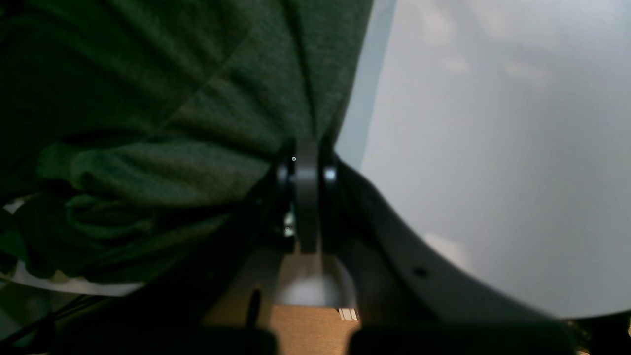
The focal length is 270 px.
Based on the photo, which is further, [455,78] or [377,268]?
[455,78]

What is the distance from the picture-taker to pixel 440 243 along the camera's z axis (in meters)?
0.121

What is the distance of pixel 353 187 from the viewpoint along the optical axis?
86mm

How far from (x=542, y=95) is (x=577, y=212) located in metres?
0.046

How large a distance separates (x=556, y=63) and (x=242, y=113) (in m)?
0.125

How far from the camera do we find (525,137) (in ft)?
0.341

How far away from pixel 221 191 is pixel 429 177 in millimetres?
94

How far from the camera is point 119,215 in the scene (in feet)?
0.436

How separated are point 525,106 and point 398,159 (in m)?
0.051

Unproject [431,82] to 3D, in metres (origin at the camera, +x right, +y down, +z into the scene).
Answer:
(0.049, -0.041, 0.114)

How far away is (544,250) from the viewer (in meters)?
0.106

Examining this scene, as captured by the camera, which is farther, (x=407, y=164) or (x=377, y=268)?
(x=407, y=164)

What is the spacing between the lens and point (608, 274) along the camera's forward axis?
0.099m

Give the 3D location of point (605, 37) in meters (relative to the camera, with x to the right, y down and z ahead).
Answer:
(0.100, -0.049, 0.091)

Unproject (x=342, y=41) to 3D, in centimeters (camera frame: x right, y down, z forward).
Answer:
(1.1, -5.8, 11.4)

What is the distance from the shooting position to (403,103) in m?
0.120

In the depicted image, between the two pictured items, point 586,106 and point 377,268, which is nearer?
point 377,268

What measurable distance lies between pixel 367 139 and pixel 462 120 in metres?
0.040

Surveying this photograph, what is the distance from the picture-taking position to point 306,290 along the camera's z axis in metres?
0.147

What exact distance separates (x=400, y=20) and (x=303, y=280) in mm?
134

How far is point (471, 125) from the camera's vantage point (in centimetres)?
11.1
